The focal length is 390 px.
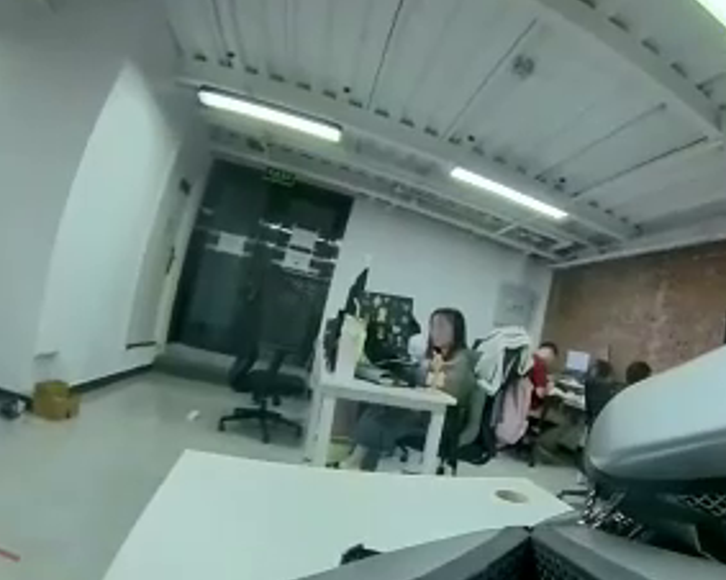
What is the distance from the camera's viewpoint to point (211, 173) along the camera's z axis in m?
4.791

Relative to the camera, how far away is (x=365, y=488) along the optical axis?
544 mm

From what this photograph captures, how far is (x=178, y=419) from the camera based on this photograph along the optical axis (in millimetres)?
2995

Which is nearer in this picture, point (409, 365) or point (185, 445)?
point (409, 365)

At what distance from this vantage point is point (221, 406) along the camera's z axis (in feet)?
11.620

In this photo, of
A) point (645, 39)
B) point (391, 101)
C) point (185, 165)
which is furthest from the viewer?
point (185, 165)

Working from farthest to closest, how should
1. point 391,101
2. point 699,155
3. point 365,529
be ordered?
point 391,101 → point 699,155 → point 365,529

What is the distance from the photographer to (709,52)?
4.531ft

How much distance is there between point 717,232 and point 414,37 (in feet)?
9.727

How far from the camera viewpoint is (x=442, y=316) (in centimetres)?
219.7

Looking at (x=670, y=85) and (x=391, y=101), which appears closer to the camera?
(x=670, y=85)

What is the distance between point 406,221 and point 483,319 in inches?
60.67

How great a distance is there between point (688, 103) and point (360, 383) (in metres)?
2.354

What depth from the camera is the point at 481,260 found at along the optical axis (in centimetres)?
480.0

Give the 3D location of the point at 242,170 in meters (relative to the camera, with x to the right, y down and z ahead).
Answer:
(-1.443, -1.377, 4.794)

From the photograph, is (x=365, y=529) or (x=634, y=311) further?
(x=634, y=311)

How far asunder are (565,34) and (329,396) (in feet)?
7.537

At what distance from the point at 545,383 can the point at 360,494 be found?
342.1cm

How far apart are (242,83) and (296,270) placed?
2033mm

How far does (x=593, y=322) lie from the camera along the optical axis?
13.251 ft

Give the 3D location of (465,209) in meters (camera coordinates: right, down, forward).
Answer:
(1.222, -1.033, 4.760)

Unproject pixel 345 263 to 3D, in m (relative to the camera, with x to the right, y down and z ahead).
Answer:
(-0.210, -0.310, 4.695)

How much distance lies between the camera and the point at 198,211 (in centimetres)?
473.7
